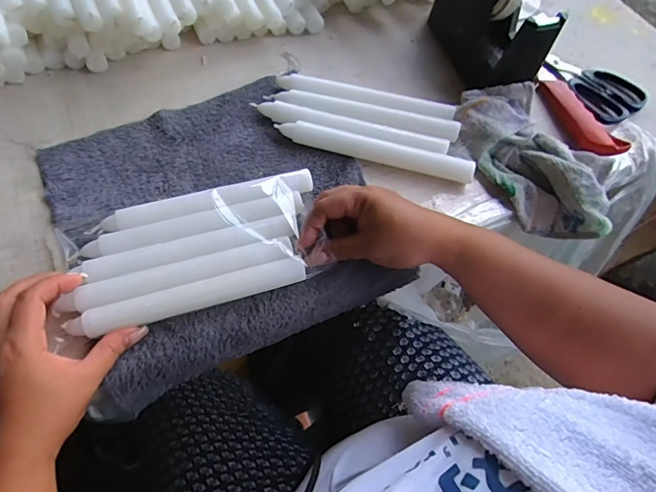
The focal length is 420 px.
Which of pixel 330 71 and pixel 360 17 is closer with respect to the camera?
pixel 330 71

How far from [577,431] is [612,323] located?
12.9cm

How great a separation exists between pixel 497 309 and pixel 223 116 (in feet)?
1.097

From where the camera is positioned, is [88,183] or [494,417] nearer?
[494,417]

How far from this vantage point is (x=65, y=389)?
0.279 metres

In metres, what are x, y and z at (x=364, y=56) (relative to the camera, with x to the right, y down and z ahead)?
(0.046, -0.243, 0.538)

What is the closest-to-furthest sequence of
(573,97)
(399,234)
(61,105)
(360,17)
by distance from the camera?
1. (399,234)
2. (61,105)
3. (573,97)
4. (360,17)

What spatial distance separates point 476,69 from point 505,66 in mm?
44

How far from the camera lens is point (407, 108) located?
456 millimetres

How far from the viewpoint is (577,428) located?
0.728 ft

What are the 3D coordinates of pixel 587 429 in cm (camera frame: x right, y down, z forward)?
(13.0, 9.3, 22.1)

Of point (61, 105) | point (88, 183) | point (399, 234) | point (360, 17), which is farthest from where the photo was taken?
point (360, 17)

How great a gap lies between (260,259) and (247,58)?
0.966 feet

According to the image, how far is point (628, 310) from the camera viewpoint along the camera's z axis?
0.321m

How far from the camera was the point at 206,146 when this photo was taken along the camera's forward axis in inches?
16.93

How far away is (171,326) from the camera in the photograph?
0.336m

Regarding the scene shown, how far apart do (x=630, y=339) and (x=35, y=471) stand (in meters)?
0.414

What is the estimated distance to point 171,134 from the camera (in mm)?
430

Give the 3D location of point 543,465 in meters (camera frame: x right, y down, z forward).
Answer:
(0.099, 0.101, 0.200)

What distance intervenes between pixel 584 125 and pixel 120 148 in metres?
0.500

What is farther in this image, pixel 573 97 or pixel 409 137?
pixel 573 97

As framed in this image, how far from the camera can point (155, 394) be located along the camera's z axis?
0.363m

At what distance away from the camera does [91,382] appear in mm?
295
